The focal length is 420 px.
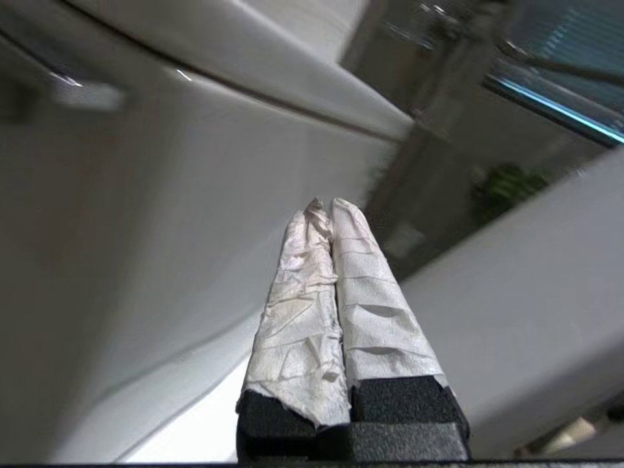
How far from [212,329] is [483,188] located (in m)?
1.541

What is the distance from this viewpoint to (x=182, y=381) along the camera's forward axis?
1.113 feet

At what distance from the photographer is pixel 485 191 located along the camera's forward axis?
1.660 meters

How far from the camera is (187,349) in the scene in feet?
0.993

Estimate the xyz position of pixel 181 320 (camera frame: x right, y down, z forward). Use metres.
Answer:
(-0.083, 0.054, 0.260)

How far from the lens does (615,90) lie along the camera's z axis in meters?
1.543

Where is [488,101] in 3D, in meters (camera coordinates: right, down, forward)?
(0.656, -0.494, 1.636)

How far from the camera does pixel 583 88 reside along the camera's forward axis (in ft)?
5.140

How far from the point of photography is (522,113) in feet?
5.290

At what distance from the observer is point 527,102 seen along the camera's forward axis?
1629 millimetres

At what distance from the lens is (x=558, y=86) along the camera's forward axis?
5.203 feet

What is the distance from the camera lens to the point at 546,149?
1.600m

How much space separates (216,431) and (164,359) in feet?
0.454

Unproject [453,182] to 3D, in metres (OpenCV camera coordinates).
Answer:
(0.544, -0.199, 1.687)

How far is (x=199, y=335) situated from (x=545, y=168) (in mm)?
1629

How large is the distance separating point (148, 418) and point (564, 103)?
68.85 inches
